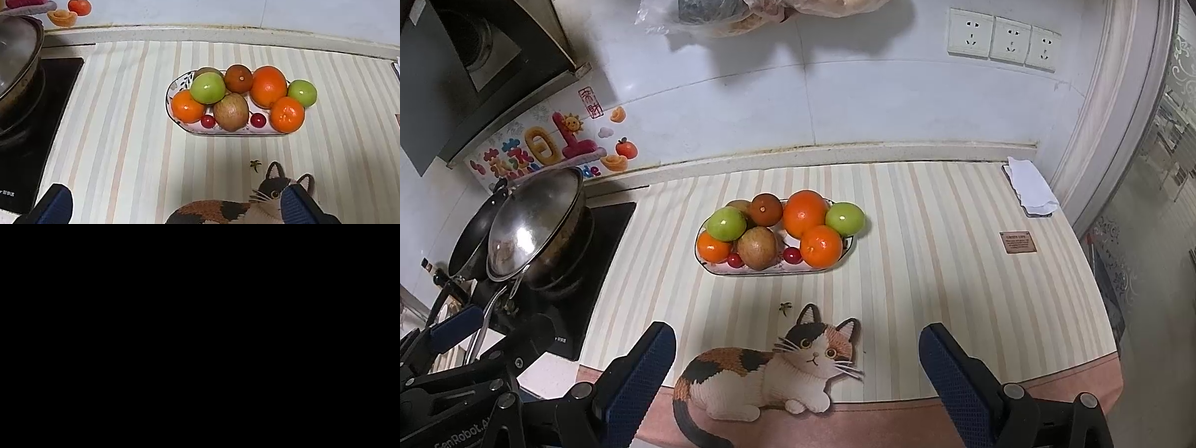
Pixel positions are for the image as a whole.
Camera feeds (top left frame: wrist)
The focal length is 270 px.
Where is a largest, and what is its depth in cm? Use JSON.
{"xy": [269, 87], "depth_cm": 47.3}
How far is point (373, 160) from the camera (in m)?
0.442
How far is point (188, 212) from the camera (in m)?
0.414
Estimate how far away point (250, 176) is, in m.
0.446
